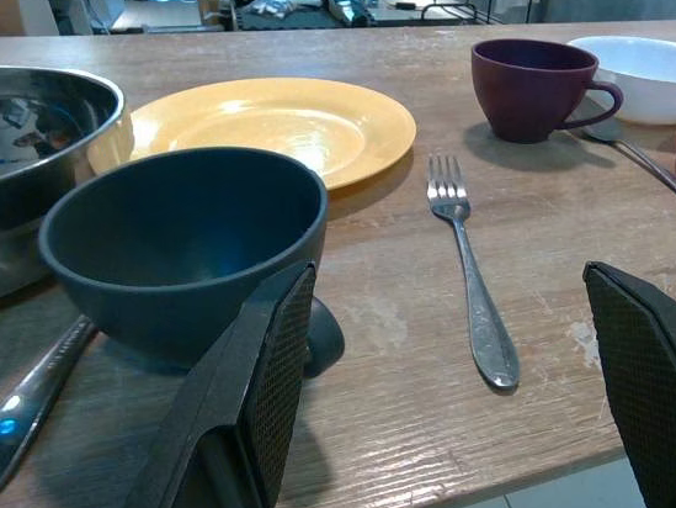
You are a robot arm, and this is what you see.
What is the depth value of the steel bowl at x=56, y=112, in cm? Format: JSON
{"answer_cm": 30.0}
7 cm wide hole, the dark cup at x=532, y=83 pass or not
Format: JSON
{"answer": false}
Work out which of the fork at x=494, y=350 and the dark cup at x=532, y=83 is closer to the camera. Format: JSON
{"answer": "fork"}
Now find how far the fork at x=494, y=350 is from the dark cup at x=532, y=83. I need it in cm. Format: JSON
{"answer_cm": 21.6}
